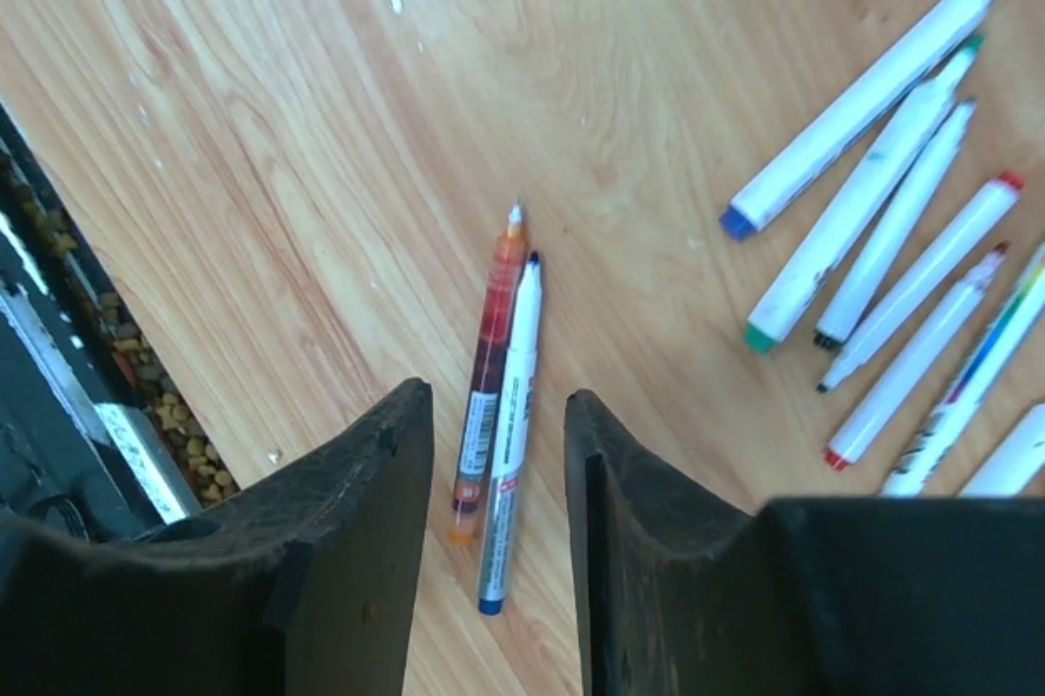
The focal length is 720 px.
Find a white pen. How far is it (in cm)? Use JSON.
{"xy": [519, 373], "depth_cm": 23.8}
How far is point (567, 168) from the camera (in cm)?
23.0
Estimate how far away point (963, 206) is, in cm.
22.1
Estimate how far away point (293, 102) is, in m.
0.234
